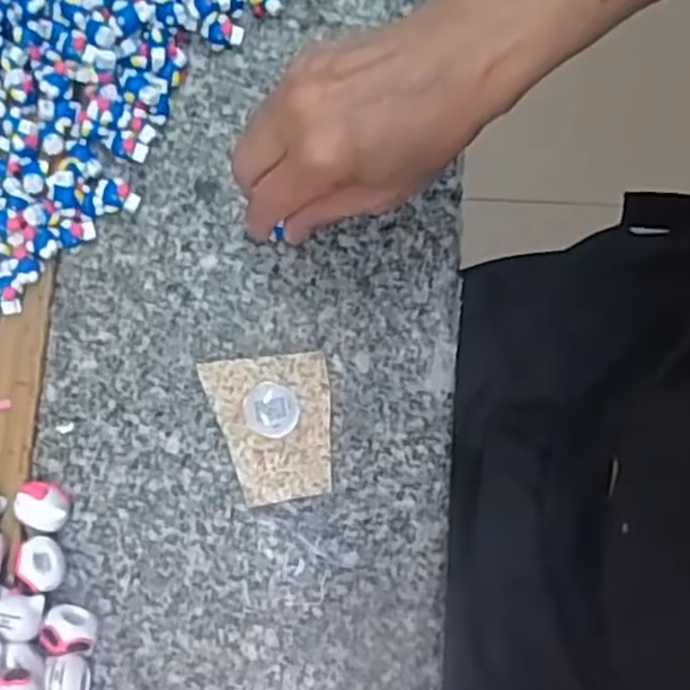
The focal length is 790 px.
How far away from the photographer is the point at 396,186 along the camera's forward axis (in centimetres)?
35.0

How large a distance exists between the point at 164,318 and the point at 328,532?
0.136 m

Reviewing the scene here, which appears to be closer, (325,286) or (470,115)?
(470,115)

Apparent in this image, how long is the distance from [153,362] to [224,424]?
0.166ft

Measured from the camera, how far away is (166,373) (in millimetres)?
396

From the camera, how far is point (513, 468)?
19.51 inches

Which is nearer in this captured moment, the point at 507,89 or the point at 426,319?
the point at 507,89

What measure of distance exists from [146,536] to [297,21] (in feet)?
0.936

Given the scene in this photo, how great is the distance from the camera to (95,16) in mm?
418

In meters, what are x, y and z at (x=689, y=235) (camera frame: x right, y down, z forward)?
(0.212, -0.066, 0.526)

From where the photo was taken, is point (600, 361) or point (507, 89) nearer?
point (507, 89)

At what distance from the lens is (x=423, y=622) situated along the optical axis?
0.371 metres

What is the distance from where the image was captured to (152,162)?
425 millimetres

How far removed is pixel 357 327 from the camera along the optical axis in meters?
0.406

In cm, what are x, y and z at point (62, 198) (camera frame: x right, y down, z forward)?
(-14.3, -7.3, 39.6)

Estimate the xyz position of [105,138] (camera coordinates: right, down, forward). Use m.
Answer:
(-0.127, -0.108, 0.417)

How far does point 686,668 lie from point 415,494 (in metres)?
0.136

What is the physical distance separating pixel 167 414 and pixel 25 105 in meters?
0.178

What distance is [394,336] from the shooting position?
40.6cm

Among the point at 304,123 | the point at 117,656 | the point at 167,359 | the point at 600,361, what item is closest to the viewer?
the point at 304,123

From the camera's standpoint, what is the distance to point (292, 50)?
44.2 cm

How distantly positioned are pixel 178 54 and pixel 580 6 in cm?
20.3

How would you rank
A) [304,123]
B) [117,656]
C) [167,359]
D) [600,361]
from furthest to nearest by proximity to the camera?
[600,361] → [167,359] → [117,656] → [304,123]
